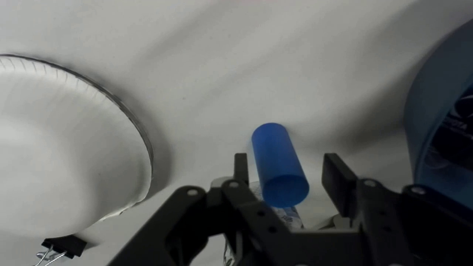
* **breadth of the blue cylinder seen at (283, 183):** 3 cm
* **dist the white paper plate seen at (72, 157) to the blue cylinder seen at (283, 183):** 13 cm
